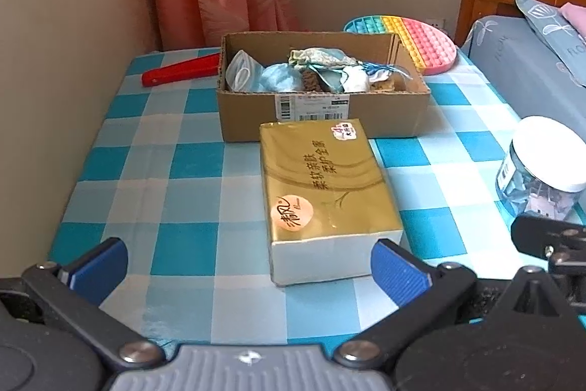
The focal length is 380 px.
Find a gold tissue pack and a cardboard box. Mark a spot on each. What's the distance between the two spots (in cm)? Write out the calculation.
Gold tissue pack: at (330, 204), depth ≈ 26.3 cm
Cardboard box: at (383, 113), depth ≈ 37.8 cm
Gap across the image ≈ 11.5 cm
Depth gap = 37.8 - 26.3 = 11.5 cm
Total distance = sqrt(gap across the image^2 + depth gap^2) = sqrt(11.5^2 + 11.5^2) = 16.3 cm
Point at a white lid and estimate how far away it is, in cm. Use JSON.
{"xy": [551, 149], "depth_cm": 27.2}
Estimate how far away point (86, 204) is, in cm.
36.2
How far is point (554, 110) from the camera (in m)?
0.665
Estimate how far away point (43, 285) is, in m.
0.080
